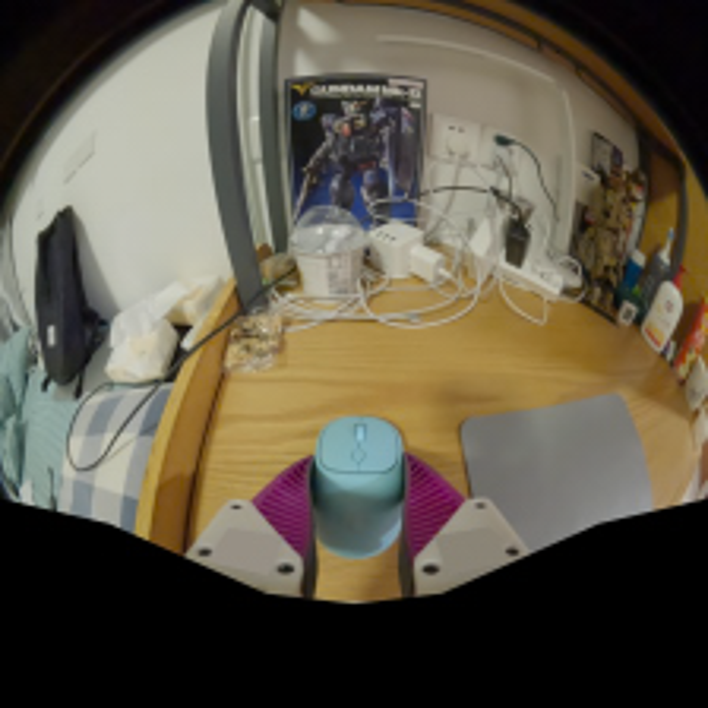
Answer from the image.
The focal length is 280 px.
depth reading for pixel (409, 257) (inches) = 15.4
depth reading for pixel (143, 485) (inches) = 5.8
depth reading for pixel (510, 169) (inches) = 15.1
